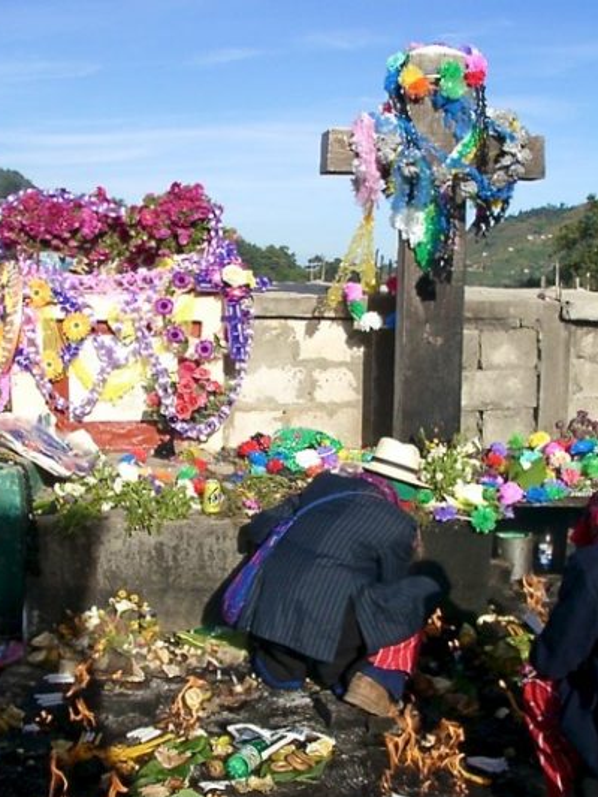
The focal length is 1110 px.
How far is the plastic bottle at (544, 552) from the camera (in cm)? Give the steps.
Endpoints: (545, 533), (543, 572)
Real size ≈ 23.8 cm
Apparent size = √((545 - 543)² + (572 - 533)²) = 39 px
Distance from the camera = focal length · real size / apparent size = 1110 · 23.8 / 39 = 677.4 cm
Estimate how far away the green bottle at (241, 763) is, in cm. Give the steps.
Endpoints: (226, 776), (259, 746)
Real size ≈ 18.7 cm
Apparent size = √((259 - 226)² + (776 - 746)²) = 45 px
Distance from the camera = focal length · real size / apparent size = 1110 · 18.7 / 45 = 461.3 cm
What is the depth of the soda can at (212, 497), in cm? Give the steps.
Endpoints: (212, 478), (212, 515)
Real size ≈ 20.8 cm
Apparent size = 515 - 478 = 37 px
Distance from the camera = focal length · real size / apparent size = 1110 · 20.8 / 37 = 624.0 cm
